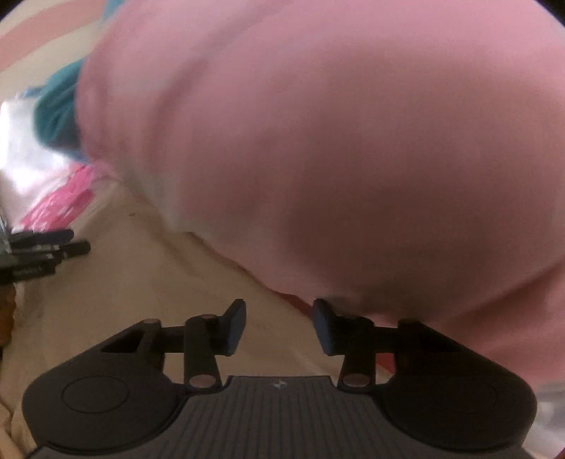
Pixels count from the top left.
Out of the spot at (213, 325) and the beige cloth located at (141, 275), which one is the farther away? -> beige cloth located at (141, 275)
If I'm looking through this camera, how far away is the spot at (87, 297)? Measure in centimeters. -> 22
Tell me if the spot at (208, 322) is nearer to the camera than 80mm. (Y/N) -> N.
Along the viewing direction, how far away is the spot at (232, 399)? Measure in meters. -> 0.05
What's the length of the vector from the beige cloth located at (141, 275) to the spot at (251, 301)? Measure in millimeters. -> 114
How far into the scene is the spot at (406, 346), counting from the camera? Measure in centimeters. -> 7
